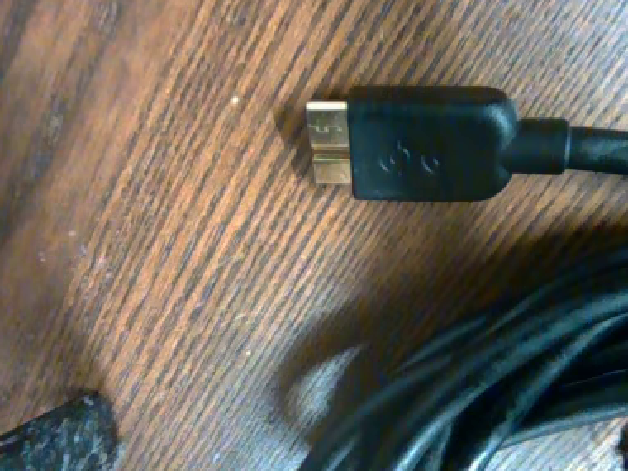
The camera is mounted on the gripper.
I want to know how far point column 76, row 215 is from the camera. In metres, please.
0.089 m.
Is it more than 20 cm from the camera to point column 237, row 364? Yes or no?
No.
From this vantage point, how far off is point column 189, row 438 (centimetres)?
10.5 cm.
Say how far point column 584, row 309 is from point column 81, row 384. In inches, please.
3.4 in.
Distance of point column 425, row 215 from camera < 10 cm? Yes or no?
Yes.
